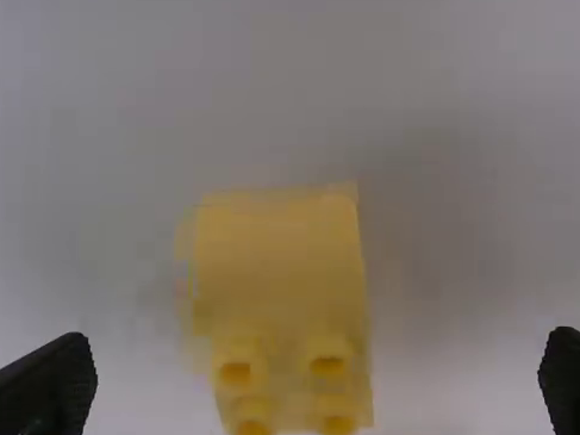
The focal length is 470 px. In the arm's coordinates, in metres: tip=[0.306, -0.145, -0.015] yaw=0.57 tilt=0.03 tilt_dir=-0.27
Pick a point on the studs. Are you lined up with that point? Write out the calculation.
Studs: at (330, 364)
Going straight down, the gripper lands at: (319, 356)
Offset right in the picture: about 0.001 m
Offset up in the picture: about 0.004 m
Picture right, in the arm's axes = (cos(yaw), sin(yaw)) = (cos(0.57), sin(0.57)) = (0.842, 0.540)
Picture up, in the arm's axes = (-sin(yaw), cos(yaw)) = (-0.540, 0.842)
Move = offset right * picture right + offset up * picture up = 0.001 * (0.842, 0.540) + 0.004 * (-0.540, 0.842) = (-0.001, 0.004) m
Goal = tip + move = (0.306, -0.145) + (-0.001, 0.004) = (0.305, -0.141) m
Distance to move = sqrt((-0.001)^2 + 0.004^2) = 0.004 m
Lined up (within 0.02 m)? 0.004 < 0.02, so yes
